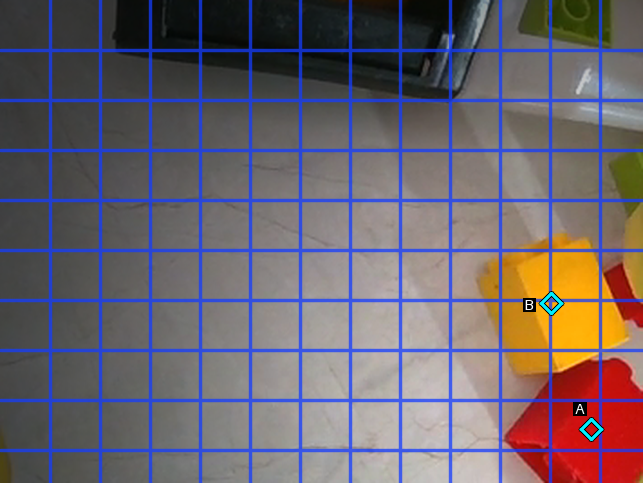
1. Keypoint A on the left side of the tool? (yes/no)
No
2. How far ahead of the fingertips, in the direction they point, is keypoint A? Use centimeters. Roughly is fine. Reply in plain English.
10 centimetres more.
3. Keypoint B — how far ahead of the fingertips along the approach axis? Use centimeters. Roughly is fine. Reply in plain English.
Estimated 13 centimetres.
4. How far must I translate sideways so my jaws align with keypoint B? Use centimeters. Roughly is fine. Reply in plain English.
Probably 7 centimetres right.
